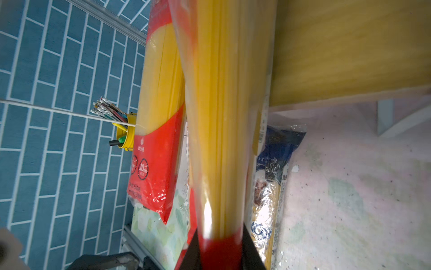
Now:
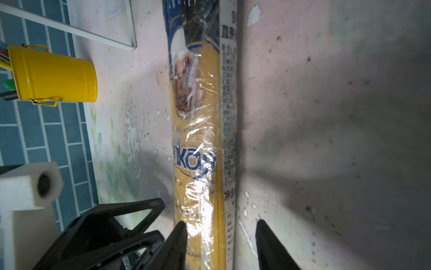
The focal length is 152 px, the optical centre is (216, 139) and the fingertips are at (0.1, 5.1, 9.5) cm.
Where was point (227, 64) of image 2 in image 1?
[283, 190]
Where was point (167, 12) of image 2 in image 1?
[258, 160]
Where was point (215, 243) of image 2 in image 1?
out of view
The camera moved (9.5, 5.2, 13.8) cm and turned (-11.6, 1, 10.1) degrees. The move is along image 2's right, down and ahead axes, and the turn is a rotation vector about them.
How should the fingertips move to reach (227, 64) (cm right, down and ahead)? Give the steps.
Same point in image 1: (283, 190)
Lens distortion: small, but non-square pixels can throw off triangulation
Depth by eye ≈ 9.8 cm
Right of the camera ≈ 0.7 cm
Down from the camera ≈ -4.5 cm
Offset = (right, down, depth) - fingertips = (0.7, -4.5, 9.8) - (0.1, 5.1, 9.5) = (0.6, -9.6, 0.3) cm
Is that point where the fingertips would close? no
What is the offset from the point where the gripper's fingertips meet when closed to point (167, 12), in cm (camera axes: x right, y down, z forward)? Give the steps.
Same point in image 1: (258, 160)
Lens distortion: small, but non-square pixels can throw off triangulation
Depth by eye ≈ 10.6 cm
Right of the camera ≈ -3.4 cm
Down from the camera ≈ -8.2 cm
Offset = (right, down, depth) - fingertips = (-3.4, -8.2, 10.6) - (0.1, 5.1, 9.5) = (-3.5, -13.3, 1.1) cm
Is that point where the fingertips would close? no
